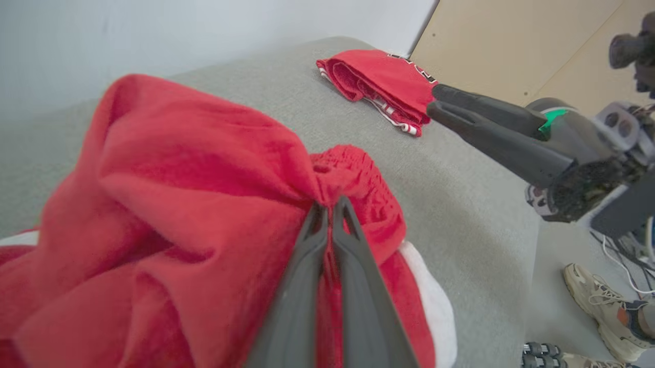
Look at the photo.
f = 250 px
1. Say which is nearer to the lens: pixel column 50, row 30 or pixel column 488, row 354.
Pixel column 488, row 354
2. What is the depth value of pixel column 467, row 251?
9.5 in
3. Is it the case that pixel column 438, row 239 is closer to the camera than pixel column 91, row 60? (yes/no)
Yes
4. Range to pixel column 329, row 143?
11.3 in
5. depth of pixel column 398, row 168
11.4 in
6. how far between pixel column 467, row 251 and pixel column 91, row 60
19.1 in
